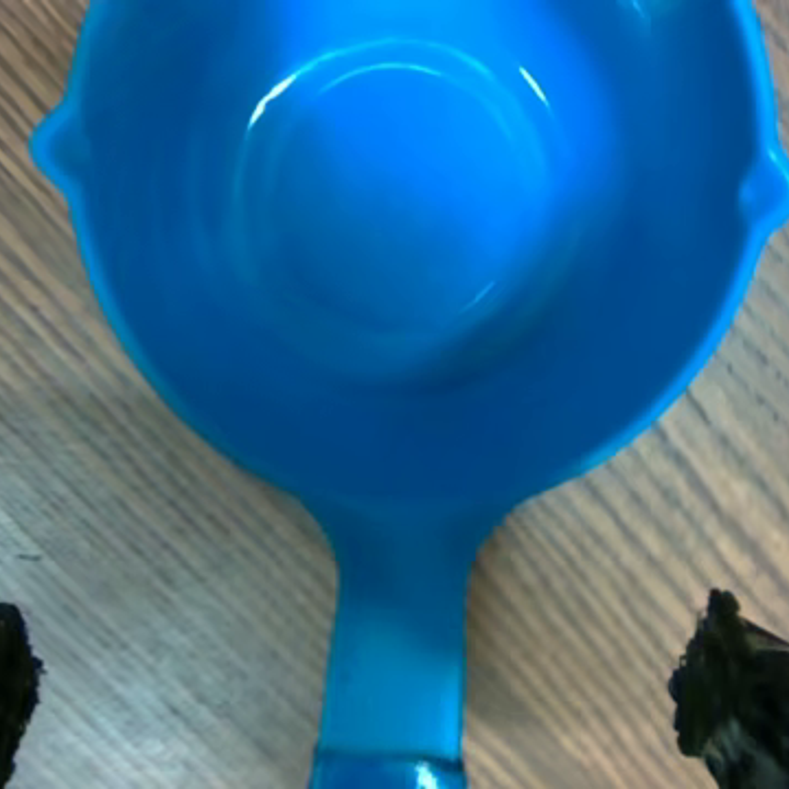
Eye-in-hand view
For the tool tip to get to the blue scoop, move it 1.2 cm to the right, 4.6 cm up and 6.4 cm forward.
